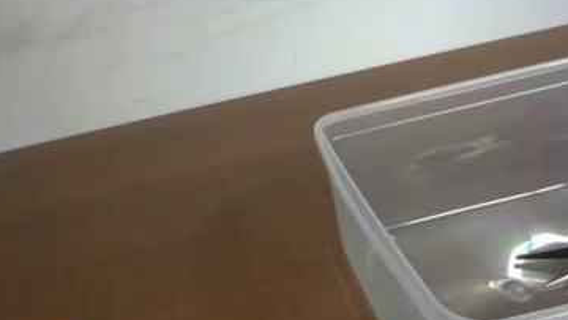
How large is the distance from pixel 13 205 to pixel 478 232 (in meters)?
0.418

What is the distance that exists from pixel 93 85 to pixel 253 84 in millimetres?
188

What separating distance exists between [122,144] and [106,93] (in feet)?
0.231

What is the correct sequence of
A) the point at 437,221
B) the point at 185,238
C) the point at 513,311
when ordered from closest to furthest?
1. the point at 513,311
2. the point at 437,221
3. the point at 185,238

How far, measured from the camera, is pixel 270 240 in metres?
0.390

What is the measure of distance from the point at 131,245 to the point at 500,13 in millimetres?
533

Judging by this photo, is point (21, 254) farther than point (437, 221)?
Yes

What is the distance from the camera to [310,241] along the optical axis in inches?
15.05

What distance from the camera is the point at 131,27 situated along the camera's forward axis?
0.564 m

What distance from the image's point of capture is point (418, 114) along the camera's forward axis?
0.337m

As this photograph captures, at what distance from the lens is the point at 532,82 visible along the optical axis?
0.346 metres

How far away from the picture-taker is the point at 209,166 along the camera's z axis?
49.7 centimetres

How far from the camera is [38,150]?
58.2cm

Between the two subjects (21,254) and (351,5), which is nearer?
(21,254)

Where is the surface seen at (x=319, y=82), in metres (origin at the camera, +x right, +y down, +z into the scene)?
(0.042, -0.095, 0.639)

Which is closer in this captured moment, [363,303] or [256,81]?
[363,303]

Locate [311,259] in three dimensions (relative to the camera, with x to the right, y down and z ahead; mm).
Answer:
(19, 71, 365)

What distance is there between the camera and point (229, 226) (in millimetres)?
412

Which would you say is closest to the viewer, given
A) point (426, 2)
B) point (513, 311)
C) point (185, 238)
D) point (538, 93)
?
point (513, 311)

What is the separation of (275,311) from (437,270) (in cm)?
11.0

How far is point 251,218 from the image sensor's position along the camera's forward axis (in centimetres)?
41.7

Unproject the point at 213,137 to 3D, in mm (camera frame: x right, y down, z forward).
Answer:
(-76, -24, 550)

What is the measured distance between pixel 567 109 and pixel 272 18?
34.0cm
